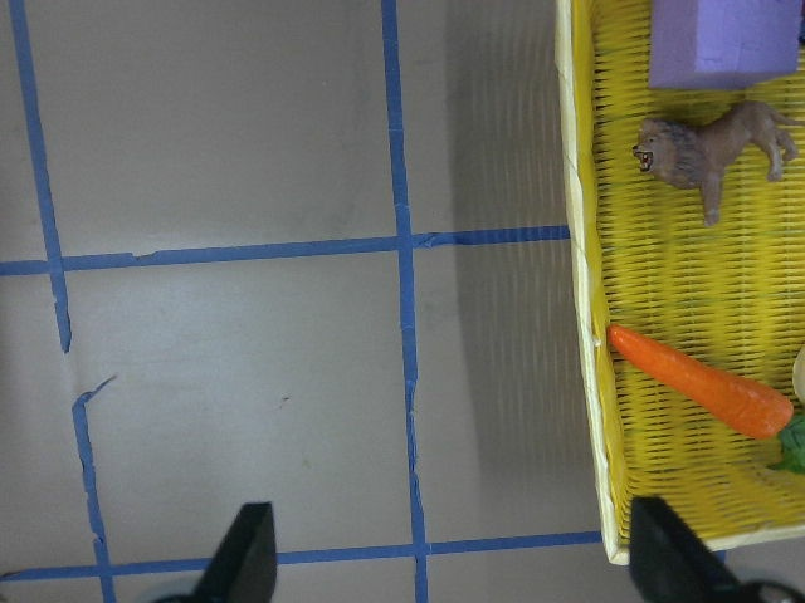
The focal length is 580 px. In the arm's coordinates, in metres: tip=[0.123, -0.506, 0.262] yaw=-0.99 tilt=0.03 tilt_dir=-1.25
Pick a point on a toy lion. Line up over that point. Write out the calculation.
Toy lion: pixel (686, 156)
Where the gripper would land: (414, 343)
Error right in the image ≈ 0.171 m
Error up in the image ≈ 0.121 m
Image right, in the arm's axes = (cos(yaw), sin(yaw)) = (cos(-0.99), sin(-0.99)) = (0.549, -0.836)
Image up, in the arm's axes = (-sin(yaw), cos(yaw)) = (0.836, 0.549)
Move = error right × image right + error up × image up = 0.171 × (0.549, -0.836) + 0.121 × (0.836, 0.549) = (0.195, -0.077) m
Goal = tip + move = (0.123, -0.506) + (0.195, -0.077) = (0.318, -0.583) m
Length of the move = √(0.195² + (-0.077)²) = 0.210 m
Already lined up (within 0.02 m)? 0.210 ≥ 0.02, so no
